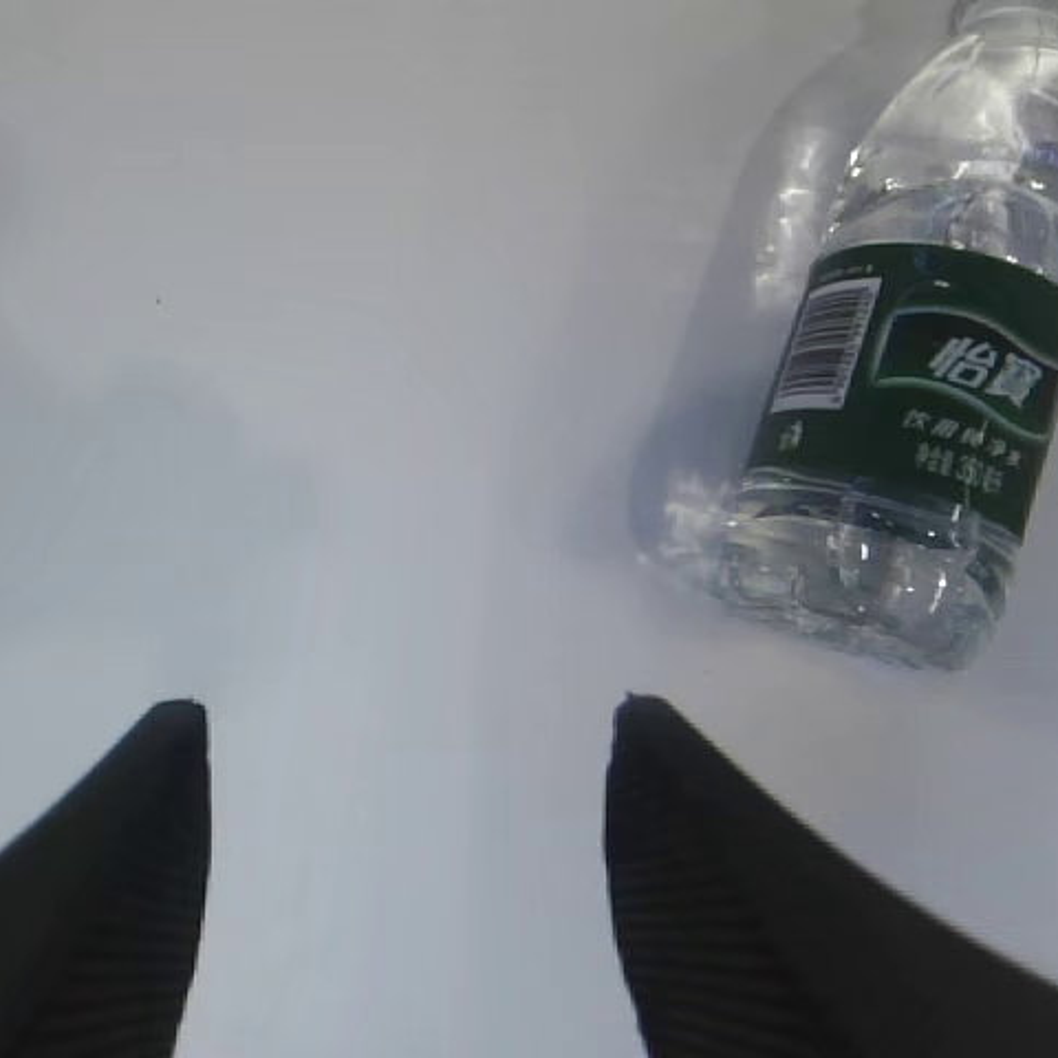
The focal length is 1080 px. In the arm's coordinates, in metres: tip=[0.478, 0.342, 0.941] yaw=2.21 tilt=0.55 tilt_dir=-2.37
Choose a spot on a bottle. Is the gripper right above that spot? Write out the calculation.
Bottle: at (873, 523)
Spot straight below the gripper: (445, 724)
Offset right in the image ≈ 0.091 m
Offset up in the image ≈ 0.045 m
Image right, in the arm's axes = (cos(yaw), sin(yaw)) = (cos(2.21), sin(2.21)) = (-0.597, 0.803)
Image up, in the arm's axes = (-sin(yaw), cos(yaw)) = (-0.803, -0.597)
Move = offset right × image right + offset up × image up = 0.091 × (-0.597, 0.803) + 0.045 × (-0.803, -0.597) = (-0.090, 0.046) m
Target = tip + move = (0.478, 0.342) + (-0.090, 0.046) = (0.388, 0.388) m
Distance to move = √((-0.090)² + 0.046²) = 0.101 m
Lined up (within 0.02 m)? 0.101 ≥ 0.02, so no
